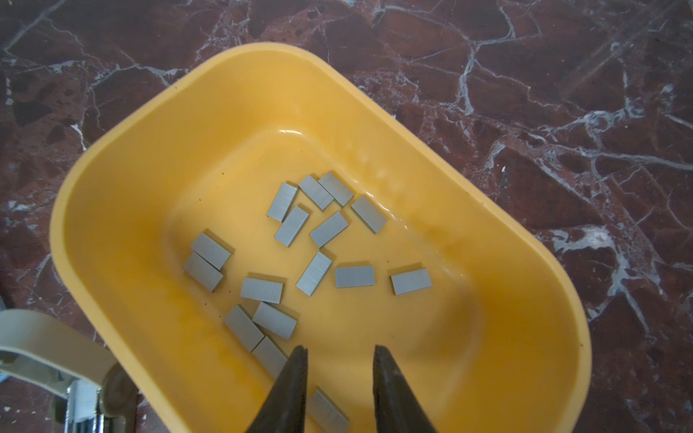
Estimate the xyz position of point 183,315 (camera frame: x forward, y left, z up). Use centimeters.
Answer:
(14.4, 9.1, -5.4)

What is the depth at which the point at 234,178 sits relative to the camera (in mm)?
193

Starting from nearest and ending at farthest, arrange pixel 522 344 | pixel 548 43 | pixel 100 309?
pixel 100 309
pixel 522 344
pixel 548 43

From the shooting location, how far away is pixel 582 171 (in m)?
0.212

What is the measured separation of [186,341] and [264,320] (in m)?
0.044

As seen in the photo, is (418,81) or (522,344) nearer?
(522,344)

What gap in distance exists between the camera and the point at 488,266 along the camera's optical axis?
155 millimetres

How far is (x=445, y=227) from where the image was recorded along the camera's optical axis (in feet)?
0.529

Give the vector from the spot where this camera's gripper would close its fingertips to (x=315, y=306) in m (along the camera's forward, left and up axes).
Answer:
(0.073, 0.014, -0.006)

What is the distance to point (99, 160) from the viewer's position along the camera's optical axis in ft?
0.416

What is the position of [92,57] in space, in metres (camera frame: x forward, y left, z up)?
(0.218, 0.220, 0.135)

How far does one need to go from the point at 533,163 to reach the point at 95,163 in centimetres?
30.8

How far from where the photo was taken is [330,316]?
6.52 inches

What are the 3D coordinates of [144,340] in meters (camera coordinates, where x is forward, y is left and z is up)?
(0.113, 0.089, -0.053)

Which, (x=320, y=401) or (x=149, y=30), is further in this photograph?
(x=149, y=30)

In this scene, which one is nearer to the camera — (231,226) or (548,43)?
(231,226)

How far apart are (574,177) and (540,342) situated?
0.157 metres

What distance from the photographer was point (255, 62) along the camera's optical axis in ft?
0.508

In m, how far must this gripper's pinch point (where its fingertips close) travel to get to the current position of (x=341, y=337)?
0.072

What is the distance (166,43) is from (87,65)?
0.068 m

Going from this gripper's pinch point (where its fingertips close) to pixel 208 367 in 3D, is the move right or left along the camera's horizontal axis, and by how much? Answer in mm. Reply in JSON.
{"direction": "left", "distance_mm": 67}

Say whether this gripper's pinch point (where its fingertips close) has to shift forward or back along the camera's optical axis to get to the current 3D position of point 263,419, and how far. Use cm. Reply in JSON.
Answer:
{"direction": "back", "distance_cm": 3.3}

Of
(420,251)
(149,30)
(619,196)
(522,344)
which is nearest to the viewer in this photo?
(522,344)

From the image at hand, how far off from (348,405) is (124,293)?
0.140 meters

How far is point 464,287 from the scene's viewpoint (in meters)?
0.174

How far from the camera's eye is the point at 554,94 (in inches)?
9.18

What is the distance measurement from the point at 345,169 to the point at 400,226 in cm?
6.0
